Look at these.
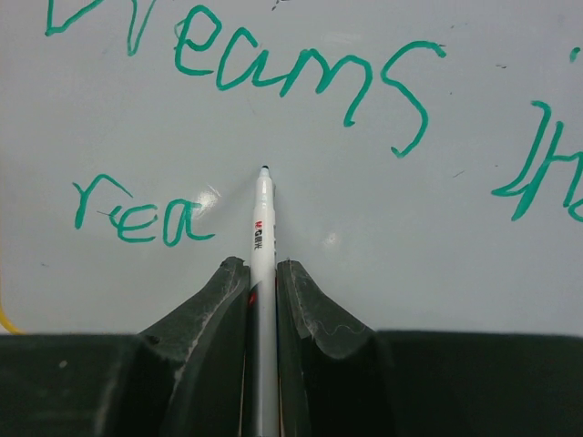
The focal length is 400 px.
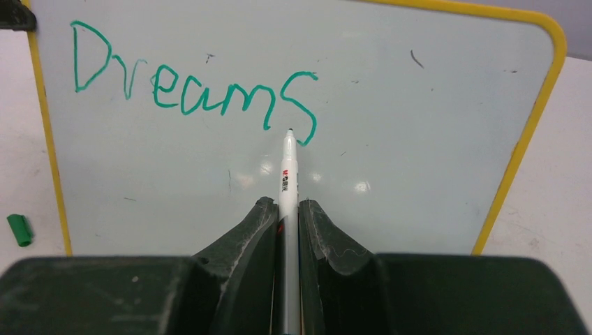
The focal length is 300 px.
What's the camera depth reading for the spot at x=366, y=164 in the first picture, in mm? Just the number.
187
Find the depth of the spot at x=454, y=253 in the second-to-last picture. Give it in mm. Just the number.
198
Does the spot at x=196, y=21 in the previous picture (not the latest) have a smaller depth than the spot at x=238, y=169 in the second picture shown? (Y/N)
Y
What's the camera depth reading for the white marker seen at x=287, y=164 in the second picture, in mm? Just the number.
161
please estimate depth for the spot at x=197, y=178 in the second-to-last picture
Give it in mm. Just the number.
197
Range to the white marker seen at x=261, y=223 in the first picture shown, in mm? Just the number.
159
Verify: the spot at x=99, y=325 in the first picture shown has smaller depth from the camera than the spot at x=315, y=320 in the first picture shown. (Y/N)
N
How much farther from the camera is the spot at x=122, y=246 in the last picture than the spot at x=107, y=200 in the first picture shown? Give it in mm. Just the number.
64
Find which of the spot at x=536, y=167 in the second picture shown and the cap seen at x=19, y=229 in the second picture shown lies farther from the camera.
spot at x=536, y=167 in the second picture shown
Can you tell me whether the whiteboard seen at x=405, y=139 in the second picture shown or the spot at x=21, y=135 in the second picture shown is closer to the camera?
whiteboard seen at x=405, y=139 in the second picture shown
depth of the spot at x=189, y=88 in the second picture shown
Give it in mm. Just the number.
212
